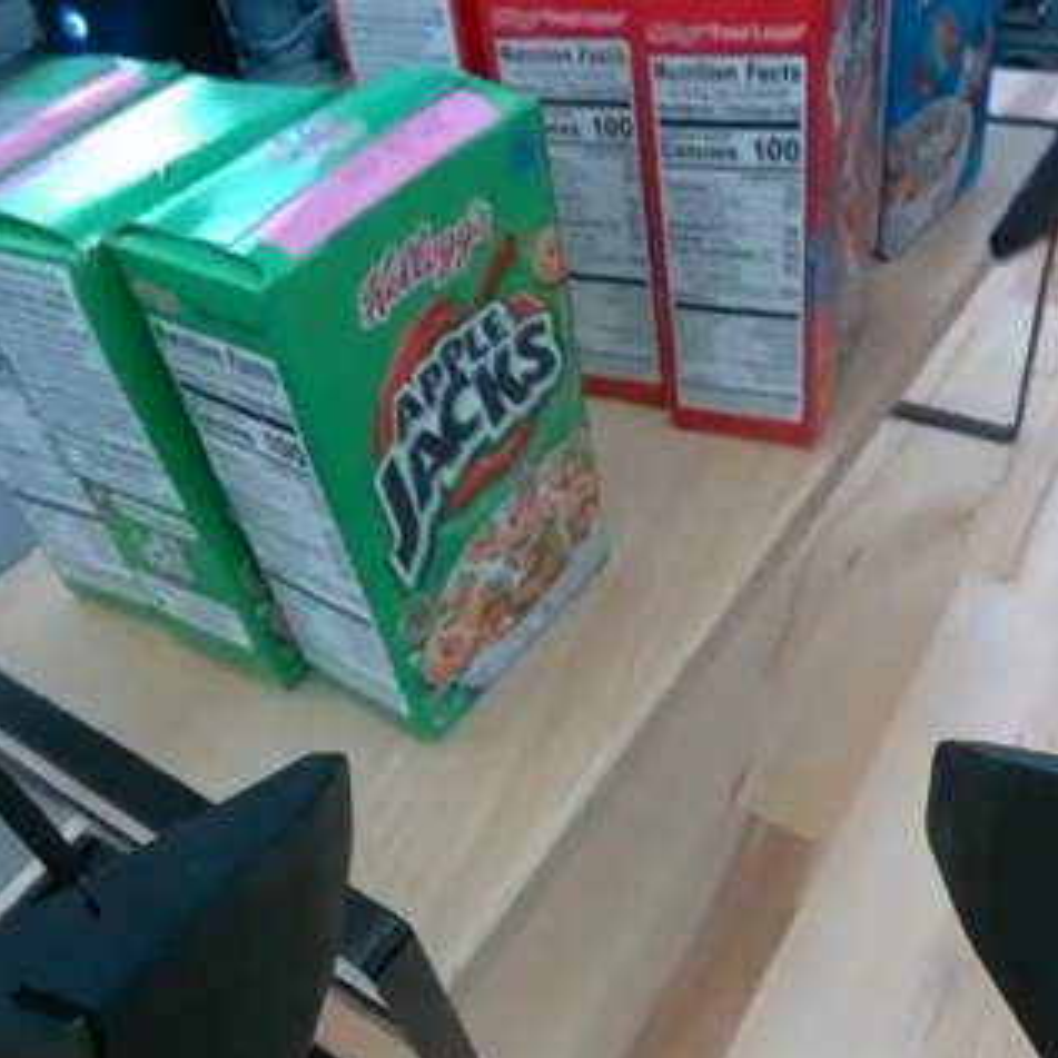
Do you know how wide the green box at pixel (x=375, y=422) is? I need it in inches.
Something like 3.3in.
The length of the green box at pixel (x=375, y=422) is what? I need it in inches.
Probably 5.1in.
